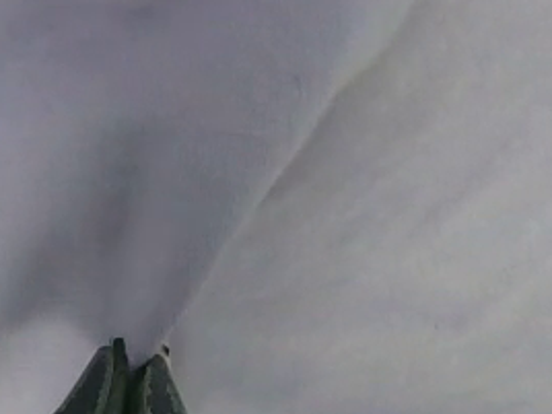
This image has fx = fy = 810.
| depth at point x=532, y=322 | 22 centimetres. |
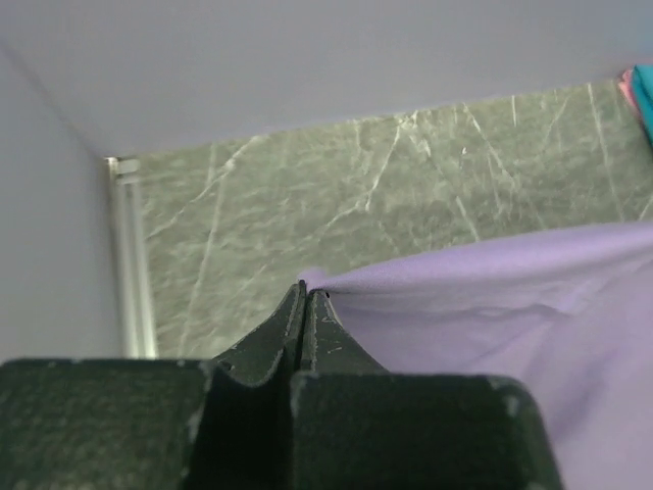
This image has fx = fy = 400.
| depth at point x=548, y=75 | 66 centimetres. |
